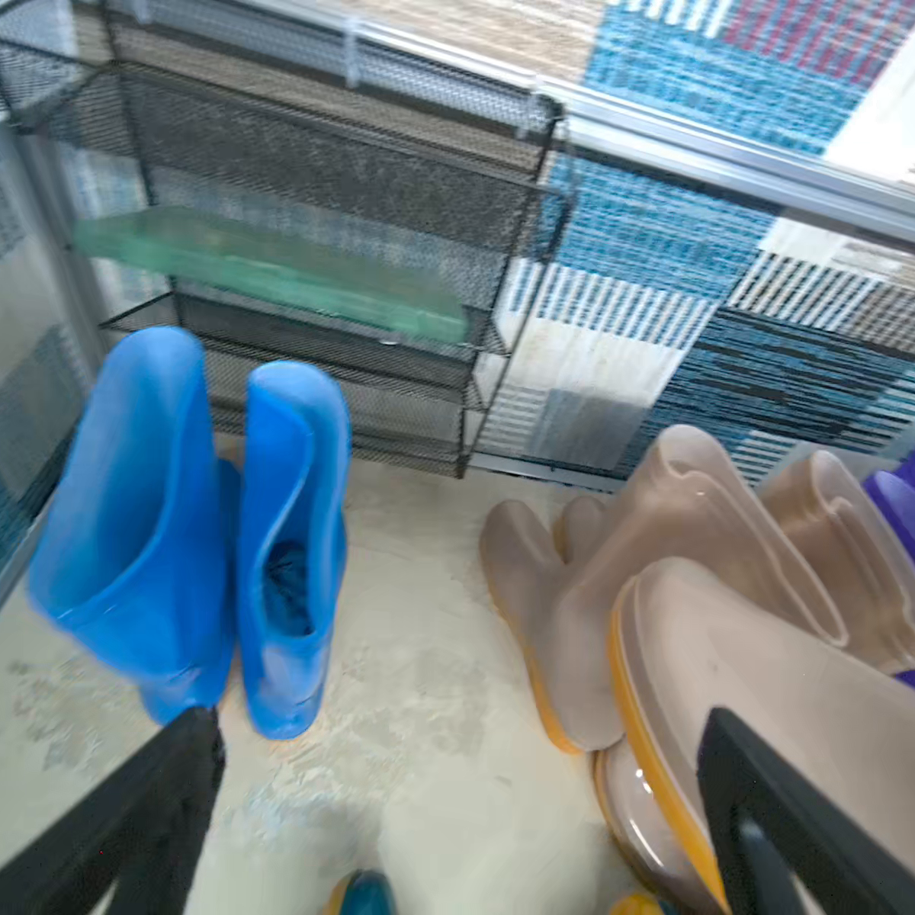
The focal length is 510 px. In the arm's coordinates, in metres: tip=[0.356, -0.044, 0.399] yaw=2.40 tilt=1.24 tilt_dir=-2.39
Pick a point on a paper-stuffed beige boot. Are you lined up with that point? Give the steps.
Paper-stuffed beige boot: at (688, 509)
Going straight down, the gripper lands at: (338, 906)
Error right in the picture ≈ 0.183 m
Error up in the picture ≈ 0.176 m
Picture right, in the arm's axes = (cos(yaw), sin(yaw)) = (cos(2.40), sin(2.40)) = (-0.737, 0.675)
Picture up, in the arm's axes = (-sin(yaw), cos(yaw)) = (-0.675, -0.737)
Move = error right × picture right + error up × picture up = 0.183 × (-0.737, 0.675) + 0.176 × (-0.675, -0.737) = (-0.254, -0.006) m
Goal = tip + move = (0.356, -0.044) + (-0.254, -0.006) = (0.102, -0.050) m
Length of the move = √((-0.254)² + (-0.006)²) = 0.254 m
Lined up (within 0.02 m)? 0.254 ≥ 0.02, so no
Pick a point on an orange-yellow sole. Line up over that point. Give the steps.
Orange-yellow sole: at (566, 745)
Going straight down, the gripper lands at: (338, 906)
Error right in the picture ≈ 0.182 m
Error up in the picture ≈ 0.106 m
Picture right, in the arm's axes = (cos(yaw), sin(yaw)) = (cos(2.40), sin(2.40)) = (-0.737, 0.675)
Picture up, in the arm's axes = (-sin(yaw), cos(yaw)) = (-0.675, -0.737)
Move = error right × picture right + error up × picture up = 0.182 × (-0.737, 0.675) + 0.106 × (-0.675, -0.737) = (-0.206, 0.045) m
Goal = tip + move = (0.356, -0.044) + (-0.206, 0.045) = (0.150, 0.001) m
Length of the move = √((-0.206)² + 0.045²) = 0.211 m
Lined up already (within 0.02 m)? 0.211 ≥ 0.02, so no
